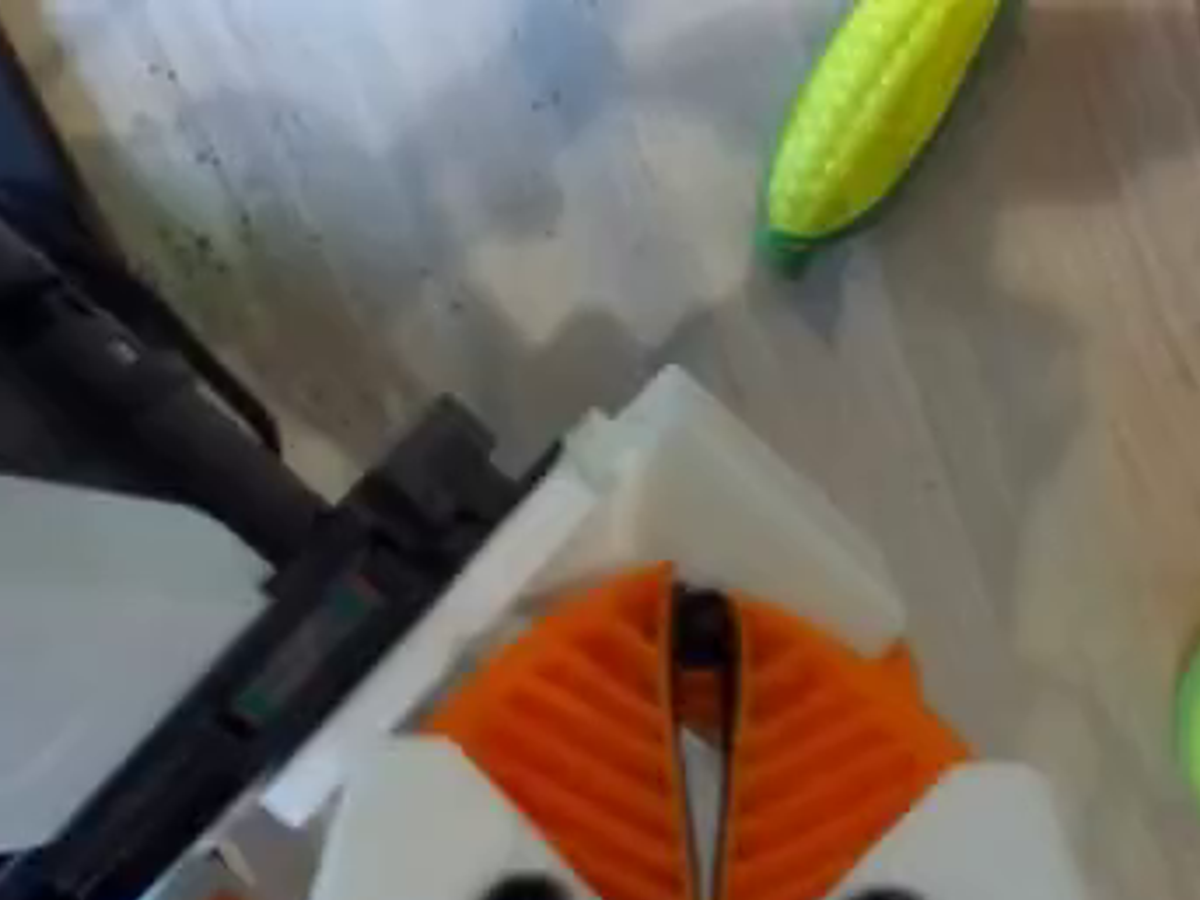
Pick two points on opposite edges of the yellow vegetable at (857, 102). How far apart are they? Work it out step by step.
True span ≈ 3.2 cm
Endpoints: (812, 71), (924, 149)
Span in the image = √((924 - 812)² + (149 - 71)²) = 136 px
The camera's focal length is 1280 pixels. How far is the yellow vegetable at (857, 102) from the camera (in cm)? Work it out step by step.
Depth = focal length × true span / span in the image = 1280 × 3.2 / 136 = 30.1 cm
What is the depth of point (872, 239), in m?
0.340
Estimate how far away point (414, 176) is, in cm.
34.5
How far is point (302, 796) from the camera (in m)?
0.191
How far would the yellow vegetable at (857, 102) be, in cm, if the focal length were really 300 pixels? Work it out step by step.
Depth = focal length × true span / span in the image = 300 × 3.2 / 136 = 7.1 cm
